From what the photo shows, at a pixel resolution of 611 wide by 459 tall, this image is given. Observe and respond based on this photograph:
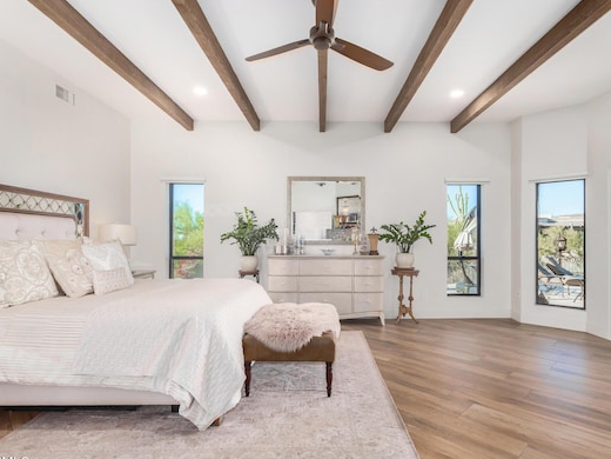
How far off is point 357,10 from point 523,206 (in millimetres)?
3660

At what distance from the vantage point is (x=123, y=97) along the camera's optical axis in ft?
14.2

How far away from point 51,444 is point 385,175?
181 inches

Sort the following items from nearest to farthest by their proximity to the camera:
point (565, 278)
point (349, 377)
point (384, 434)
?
point (384, 434), point (349, 377), point (565, 278)

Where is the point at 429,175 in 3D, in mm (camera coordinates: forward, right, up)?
(4998, 1929, 826)

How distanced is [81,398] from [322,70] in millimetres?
3203

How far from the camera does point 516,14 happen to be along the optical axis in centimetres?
254

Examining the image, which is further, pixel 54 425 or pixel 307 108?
pixel 307 108

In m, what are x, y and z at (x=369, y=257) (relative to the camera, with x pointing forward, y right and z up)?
(4.46, 0.89, -0.38)

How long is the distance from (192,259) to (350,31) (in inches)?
152

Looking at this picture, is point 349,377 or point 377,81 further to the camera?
point 377,81

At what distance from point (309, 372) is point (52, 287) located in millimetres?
2093

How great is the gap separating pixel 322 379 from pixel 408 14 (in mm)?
3057

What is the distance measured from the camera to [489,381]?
2613 millimetres

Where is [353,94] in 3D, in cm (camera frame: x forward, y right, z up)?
(412, 61, 169)

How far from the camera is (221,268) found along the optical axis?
16.8ft

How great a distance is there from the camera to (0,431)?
2070 mm

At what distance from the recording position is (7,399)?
81.8 inches

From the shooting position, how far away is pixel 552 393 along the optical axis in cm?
240

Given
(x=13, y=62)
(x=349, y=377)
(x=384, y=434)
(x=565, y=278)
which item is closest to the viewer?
(x=384, y=434)

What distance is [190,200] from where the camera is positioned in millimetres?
5236

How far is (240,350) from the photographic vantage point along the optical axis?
2.27m

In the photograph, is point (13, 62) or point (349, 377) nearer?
point (349, 377)
